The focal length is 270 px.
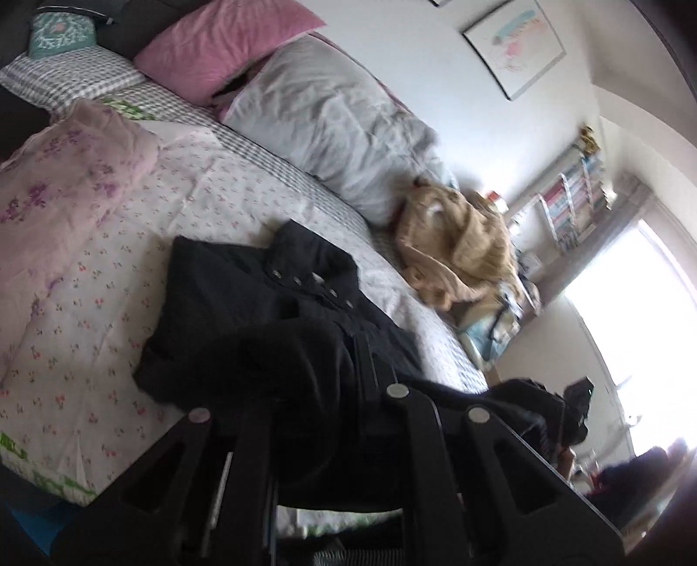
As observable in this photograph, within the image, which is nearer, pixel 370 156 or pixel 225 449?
pixel 225 449

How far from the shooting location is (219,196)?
0.502 m

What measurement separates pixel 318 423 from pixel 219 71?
1.008m

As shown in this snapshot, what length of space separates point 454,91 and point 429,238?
2.485 feet

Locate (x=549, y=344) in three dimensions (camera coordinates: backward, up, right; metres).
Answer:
(-1.641, -0.537, 1.696)

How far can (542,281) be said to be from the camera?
1.786m

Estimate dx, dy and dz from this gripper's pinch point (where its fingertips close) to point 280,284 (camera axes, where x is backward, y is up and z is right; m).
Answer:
(-0.355, 0.025, -0.109)

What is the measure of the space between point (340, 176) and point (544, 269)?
1948 mm

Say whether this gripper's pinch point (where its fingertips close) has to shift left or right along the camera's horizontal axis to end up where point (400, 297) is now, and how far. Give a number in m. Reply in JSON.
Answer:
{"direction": "right", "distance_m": 0.178}

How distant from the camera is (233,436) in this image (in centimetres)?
6.5

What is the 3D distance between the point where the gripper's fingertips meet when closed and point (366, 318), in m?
0.474

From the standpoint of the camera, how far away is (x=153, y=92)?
0.523m

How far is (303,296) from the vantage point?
50.1 cm

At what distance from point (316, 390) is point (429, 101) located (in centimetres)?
132.2

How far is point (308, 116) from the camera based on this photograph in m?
0.740

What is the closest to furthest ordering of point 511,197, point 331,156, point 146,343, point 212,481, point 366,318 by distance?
point 212,481 < point 146,343 < point 366,318 < point 331,156 < point 511,197

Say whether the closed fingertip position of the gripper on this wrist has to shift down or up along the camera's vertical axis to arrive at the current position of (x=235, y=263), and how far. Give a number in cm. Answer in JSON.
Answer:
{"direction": "up", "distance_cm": 6.0}

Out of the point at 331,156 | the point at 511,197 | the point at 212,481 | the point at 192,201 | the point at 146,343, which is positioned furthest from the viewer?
the point at 511,197

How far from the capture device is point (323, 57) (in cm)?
71.0

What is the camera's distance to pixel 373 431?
0.066 m

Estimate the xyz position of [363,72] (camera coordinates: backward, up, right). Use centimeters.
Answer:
(-80.3, 79.3, 9.1)

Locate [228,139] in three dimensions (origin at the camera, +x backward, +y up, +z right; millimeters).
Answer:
(-652, 401, -322)

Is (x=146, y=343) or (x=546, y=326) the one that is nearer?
(x=146, y=343)

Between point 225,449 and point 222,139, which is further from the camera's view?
point 222,139

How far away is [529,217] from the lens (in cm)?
152.6

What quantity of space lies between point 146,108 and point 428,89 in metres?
1.114

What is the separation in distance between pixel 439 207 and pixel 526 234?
1.219 meters
